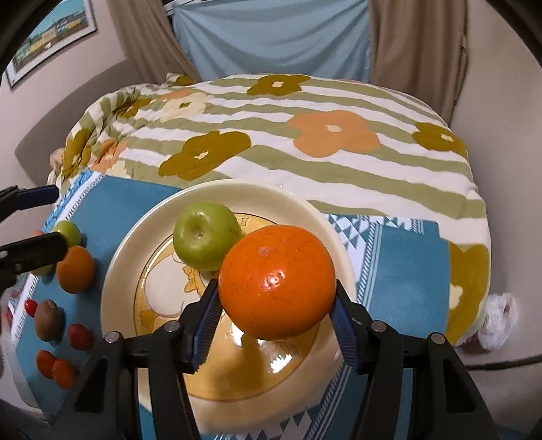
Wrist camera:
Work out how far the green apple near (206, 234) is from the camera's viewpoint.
Approximately 0.139 m.
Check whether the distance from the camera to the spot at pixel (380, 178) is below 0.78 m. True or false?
true
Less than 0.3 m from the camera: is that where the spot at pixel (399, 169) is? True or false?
false
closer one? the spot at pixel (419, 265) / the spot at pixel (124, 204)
The spot at pixel (419, 265) is in front.
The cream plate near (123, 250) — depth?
Approximately 0.160 m.
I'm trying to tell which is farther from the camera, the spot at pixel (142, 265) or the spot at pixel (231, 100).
The spot at pixel (231, 100), it's more distant.
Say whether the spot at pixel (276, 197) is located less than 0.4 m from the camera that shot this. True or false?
true
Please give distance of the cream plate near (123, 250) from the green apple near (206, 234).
The distance is about 0.095 m.
